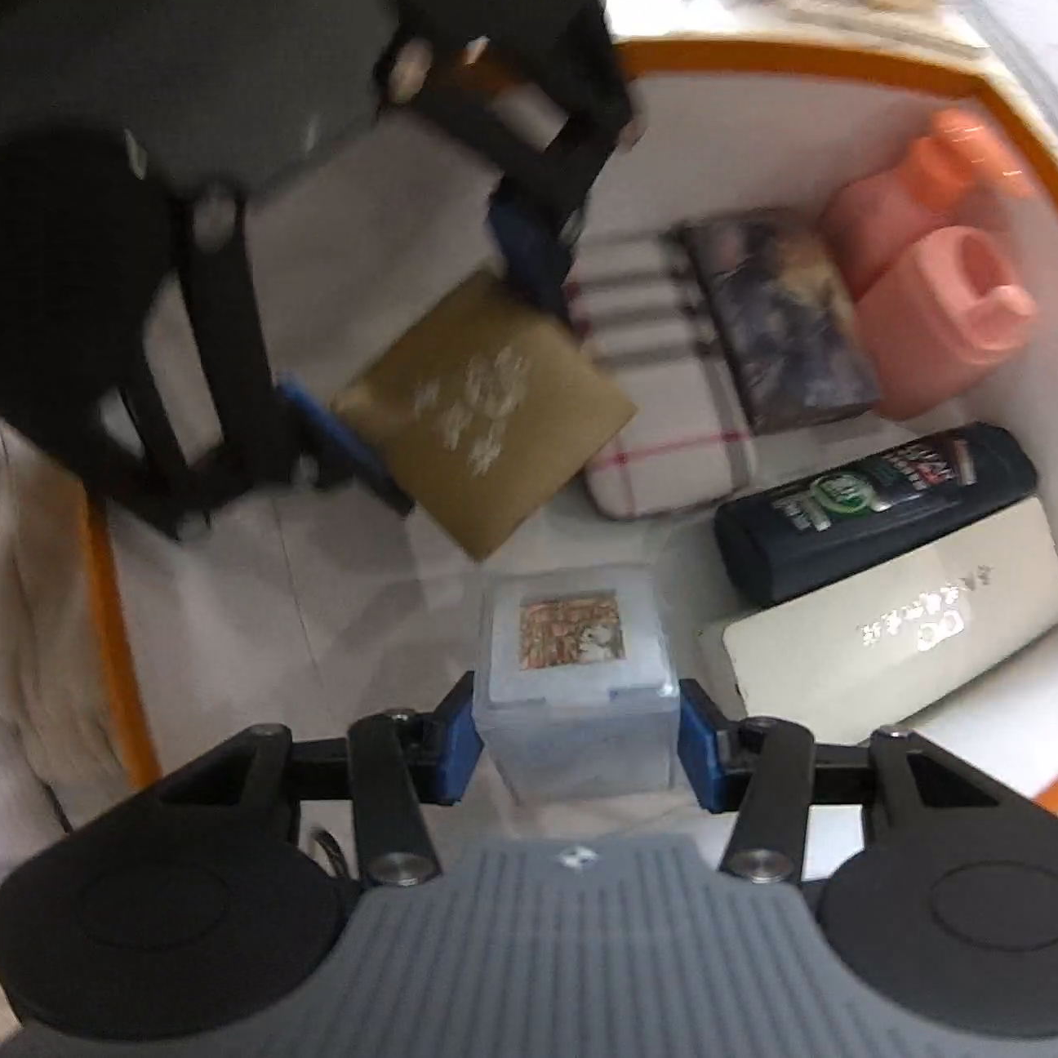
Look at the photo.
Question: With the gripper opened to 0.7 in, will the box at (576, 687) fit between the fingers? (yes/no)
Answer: No

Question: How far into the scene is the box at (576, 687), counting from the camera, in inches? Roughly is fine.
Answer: 5

